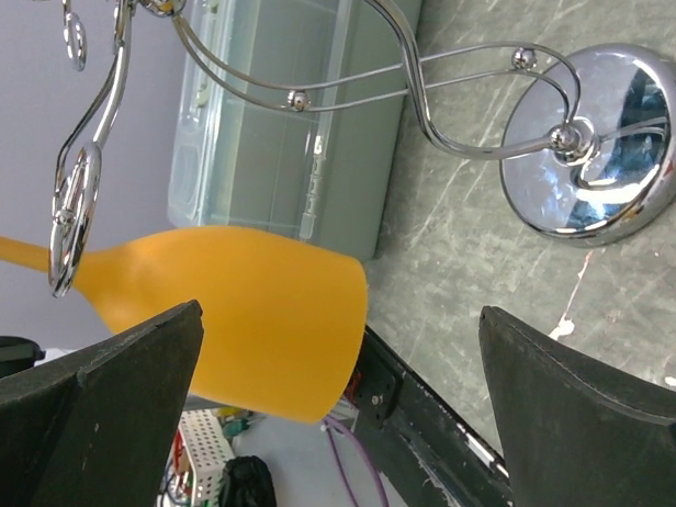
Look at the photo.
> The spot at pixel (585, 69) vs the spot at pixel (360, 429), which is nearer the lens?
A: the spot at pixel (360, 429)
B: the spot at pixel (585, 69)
B
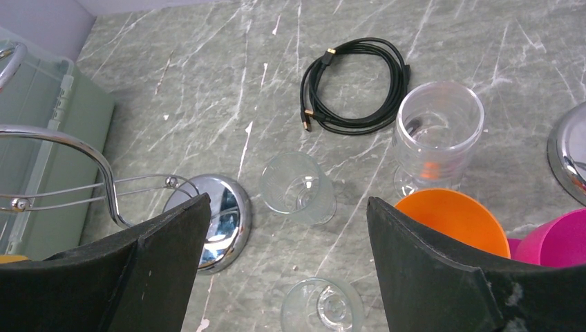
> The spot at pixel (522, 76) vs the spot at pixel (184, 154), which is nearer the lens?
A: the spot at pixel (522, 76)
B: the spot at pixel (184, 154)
A
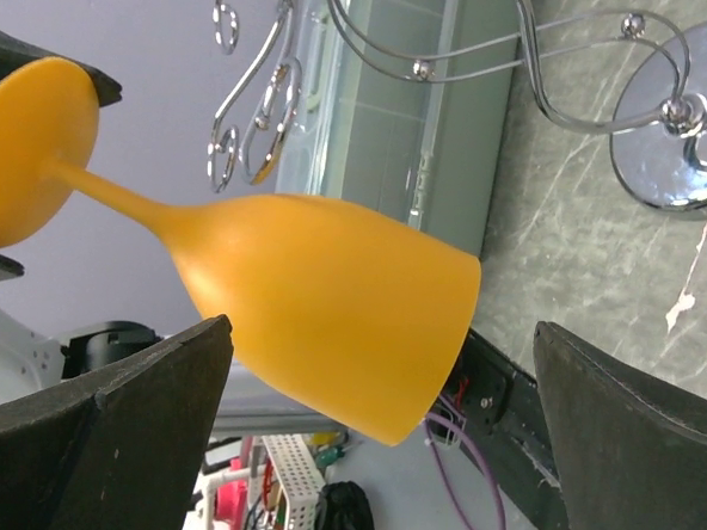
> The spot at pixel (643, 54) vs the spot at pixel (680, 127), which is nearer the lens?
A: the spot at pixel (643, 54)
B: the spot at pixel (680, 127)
B
